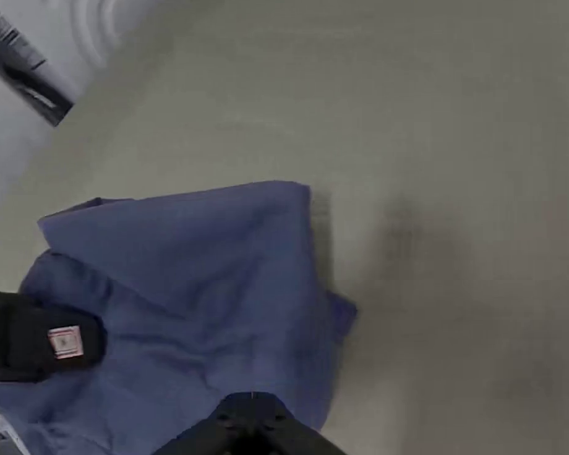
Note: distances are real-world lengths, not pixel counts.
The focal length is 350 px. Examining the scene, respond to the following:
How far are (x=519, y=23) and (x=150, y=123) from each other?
0.405m

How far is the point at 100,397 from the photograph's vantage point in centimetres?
19.6

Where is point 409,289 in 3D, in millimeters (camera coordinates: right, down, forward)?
(67, 32, 178)

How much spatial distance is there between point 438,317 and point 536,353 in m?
0.055

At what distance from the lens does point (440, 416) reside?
139 mm

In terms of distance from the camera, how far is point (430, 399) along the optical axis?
145mm

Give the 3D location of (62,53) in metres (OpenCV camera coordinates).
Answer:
(-0.478, -0.391, 0.609)

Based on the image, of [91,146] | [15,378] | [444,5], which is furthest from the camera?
[91,146]

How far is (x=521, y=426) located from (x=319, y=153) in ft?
0.691

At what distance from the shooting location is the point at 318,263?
20.6 centimetres

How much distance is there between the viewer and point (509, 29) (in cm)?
25.2

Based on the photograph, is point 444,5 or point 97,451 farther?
point 444,5

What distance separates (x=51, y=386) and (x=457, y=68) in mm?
390

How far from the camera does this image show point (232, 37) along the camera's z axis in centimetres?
42.0

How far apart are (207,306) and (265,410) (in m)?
0.102

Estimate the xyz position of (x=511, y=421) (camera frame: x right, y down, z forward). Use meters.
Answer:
(0.107, 0.087, 0.125)

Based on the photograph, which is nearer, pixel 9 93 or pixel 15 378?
pixel 15 378

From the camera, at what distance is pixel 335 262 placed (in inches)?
7.94

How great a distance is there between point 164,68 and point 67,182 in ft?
0.682

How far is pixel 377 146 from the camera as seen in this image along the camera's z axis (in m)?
0.235

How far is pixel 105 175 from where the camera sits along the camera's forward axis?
1.163ft

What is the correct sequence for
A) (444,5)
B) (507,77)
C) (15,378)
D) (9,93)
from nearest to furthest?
1. (15,378)
2. (507,77)
3. (444,5)
4. (9,93)

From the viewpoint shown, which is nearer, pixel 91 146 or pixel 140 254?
pixel 140 254
